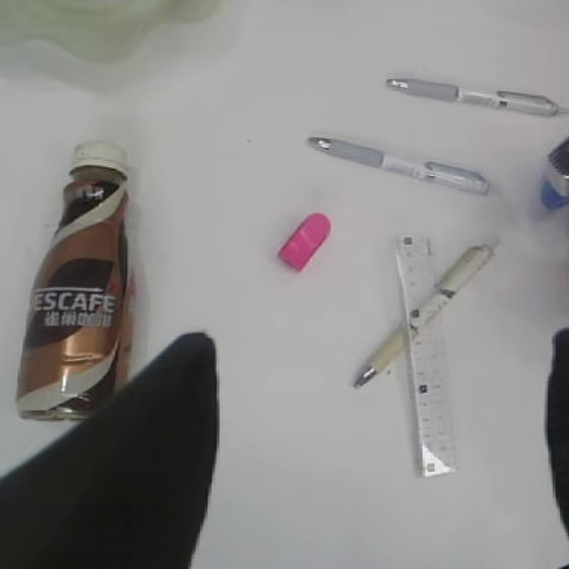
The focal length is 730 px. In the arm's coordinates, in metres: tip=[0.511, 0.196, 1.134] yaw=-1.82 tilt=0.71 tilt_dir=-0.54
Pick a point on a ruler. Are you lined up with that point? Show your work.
Ruler: at (429, 363)
Spot straight below the gripper: (232, 410)
Error right in the picture ~ 0.128 m
Error up in the picture ~ 0.032 m
Picture right, in the arm's axes = (cos(yaw), sin(yaw)) = (cos(-1.82), sin(-1.82)) = (-0.247, -0.969)
Picture up, in the arm's axes = (-sin(yaw), cos(yaw)) = (0.969, -0.247)
Move = error right * picture right + error up * picture up = 0.128 * (-0.247, -0.969) + 0.032 * (0.969, -0.247) = (-0.001, -0.132) m
Goal = tip + move = (0.511, 0.196) + (-0.001, -0.132) = (0.510, 0.064) m
Length of the move = sqrt((-0.001)**2 + (-0.132)**2) = 0.132 m
Lined up (within 0.02 m)? 0.132 >= 0.02, so no
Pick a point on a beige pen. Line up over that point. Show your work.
Beige pen: at (423, 312)
Spot straight below the gripper: (232, 410)
Error right in the picture ~ 0.123 m
Error up in the picture ~ 0.065 m
Picture right, in the arm's axes = (cos(yaw), sin(yaw)) = (cos(-1.82), sin(-1.82)) = (-0.247, -0.969)
Picture up, in the arm's axes = (-sin(yaw), cos(yaw)) = (0.969, -0.247)
Move = error right * picture right + error up * picture up = 0.123 * (-0.247, -0.969) + 0.065 * (0.969, -0.247) = (0.033, -0.135) m
Goal = tip + move = (0.511, 0.196) + (0.033, -0.135) = (0.544, 0.061) m
Length of the move = sqrt(0.033**2 + (-0.135)**2) = 0.139 m
Lined up to begin with (within 0.02 m)? 0.139 >= 0.02, so no
